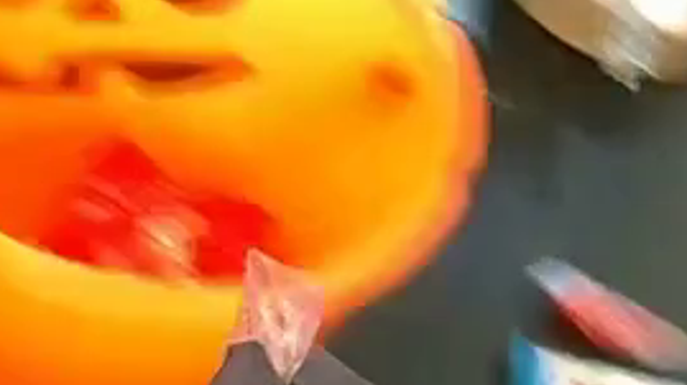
lens-to-spot at pixel (218, 39) distance: 0.310 m
the spot at pixel (192, 370) observed depth: 0.195 m
the spot at pixel (320, 195) depth: 0.302 m
the spot at pixel (6, 146) distance from the spot at pixel (323, 87): 0.125 m
